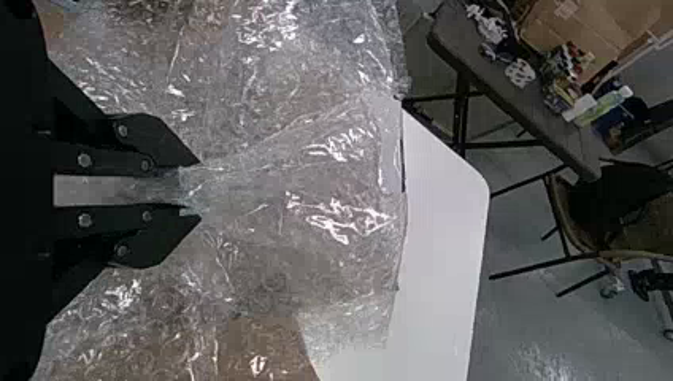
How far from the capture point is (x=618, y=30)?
132.6cm

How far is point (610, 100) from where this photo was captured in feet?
3.93

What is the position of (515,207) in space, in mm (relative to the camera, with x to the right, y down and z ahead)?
(1136, 120, 2253)

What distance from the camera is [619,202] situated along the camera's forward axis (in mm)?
1520

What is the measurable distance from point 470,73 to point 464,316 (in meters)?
0.85

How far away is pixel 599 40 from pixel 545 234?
1211 mm

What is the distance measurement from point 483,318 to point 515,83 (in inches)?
44.69

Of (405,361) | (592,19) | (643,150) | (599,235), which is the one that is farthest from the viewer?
(643,150)

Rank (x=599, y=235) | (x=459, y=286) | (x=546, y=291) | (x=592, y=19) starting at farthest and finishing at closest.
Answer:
(x=546, y=291) → (x=599, y=235) → (x=592, y=19) → (x=459, y=286)

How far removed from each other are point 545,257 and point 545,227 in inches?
9.82

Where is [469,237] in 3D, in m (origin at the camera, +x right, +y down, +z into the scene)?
(0.201, 0.077, 0.544)

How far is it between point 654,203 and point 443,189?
5.335 ft

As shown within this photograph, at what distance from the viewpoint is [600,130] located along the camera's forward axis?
3.95 meters

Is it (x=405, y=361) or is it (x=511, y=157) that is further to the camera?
(x=511, y=157)

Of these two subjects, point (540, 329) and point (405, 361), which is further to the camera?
point (540, 329)

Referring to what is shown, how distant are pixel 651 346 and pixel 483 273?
4.809 ft

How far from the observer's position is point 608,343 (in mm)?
2055

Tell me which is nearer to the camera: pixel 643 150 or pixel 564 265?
pixel 564 265

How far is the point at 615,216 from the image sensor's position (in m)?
1.55

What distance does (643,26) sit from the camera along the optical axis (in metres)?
1.31

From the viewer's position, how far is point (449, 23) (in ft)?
3.75

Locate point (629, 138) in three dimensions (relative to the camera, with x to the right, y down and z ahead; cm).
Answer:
(304.5, -53.0, 362.0)

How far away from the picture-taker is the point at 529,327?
1.81 m
